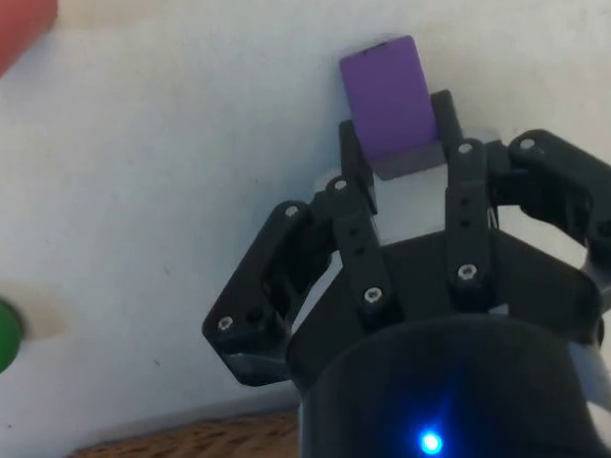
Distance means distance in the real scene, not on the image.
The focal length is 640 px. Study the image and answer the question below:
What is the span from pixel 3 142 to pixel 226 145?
0.09 metres

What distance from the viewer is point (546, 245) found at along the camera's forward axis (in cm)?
30.9

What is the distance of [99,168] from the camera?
285 mm

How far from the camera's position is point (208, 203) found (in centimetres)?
29.5

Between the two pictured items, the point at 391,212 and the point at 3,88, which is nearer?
the point at 3,88

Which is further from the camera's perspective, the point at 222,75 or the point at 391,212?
the point at 391,212

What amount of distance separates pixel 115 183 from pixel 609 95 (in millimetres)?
211

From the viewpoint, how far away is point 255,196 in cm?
29.2

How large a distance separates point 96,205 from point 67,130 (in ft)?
0.13

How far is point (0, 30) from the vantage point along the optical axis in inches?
7.81

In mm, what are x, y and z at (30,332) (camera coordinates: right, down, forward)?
(-146, 55, 346)

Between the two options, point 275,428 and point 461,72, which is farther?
point 275,428

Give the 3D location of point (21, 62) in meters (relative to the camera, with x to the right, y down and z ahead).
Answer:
(-0.112, -0.065, 0.257)

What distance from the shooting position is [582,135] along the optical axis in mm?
272

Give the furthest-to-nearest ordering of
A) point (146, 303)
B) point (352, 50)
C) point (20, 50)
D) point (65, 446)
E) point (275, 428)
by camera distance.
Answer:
point (65, 446)
point (275, 428)
point (146, 303)
point (352, 50)
point (20, 50)

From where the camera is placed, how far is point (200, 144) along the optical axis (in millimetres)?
277

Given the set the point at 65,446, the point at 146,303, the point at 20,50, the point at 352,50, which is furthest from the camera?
the point at 65,446

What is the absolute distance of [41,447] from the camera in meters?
0.41

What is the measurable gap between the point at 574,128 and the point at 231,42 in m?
0.14

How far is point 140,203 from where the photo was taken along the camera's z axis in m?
0.29

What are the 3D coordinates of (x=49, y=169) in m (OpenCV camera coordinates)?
(-0.112, -0.026, 0.285)

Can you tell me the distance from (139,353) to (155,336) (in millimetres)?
17

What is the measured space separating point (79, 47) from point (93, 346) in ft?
0.56
